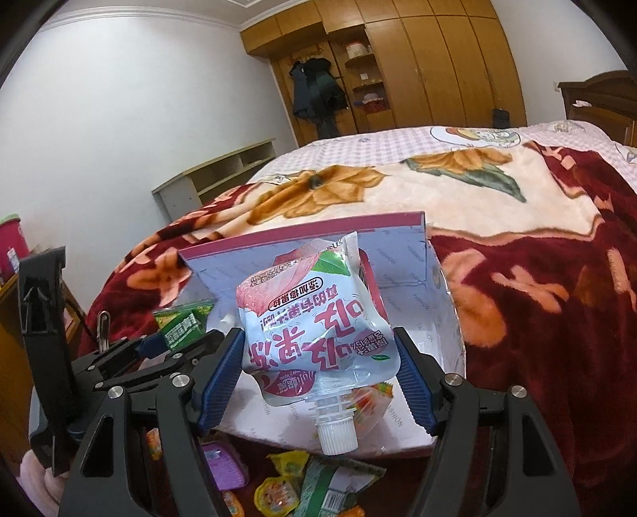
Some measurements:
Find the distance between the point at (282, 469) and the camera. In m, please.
Approx. 0.134 metres.

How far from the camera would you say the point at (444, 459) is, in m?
Approx. 0.041 metres.

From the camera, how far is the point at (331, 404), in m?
Approx. 0.094 metres.

